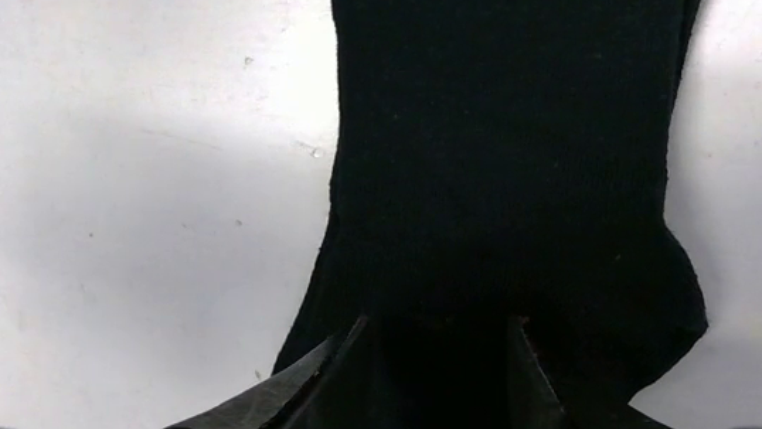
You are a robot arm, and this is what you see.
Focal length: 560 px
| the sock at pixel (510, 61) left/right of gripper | Right |
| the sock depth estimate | 13.3 cm |
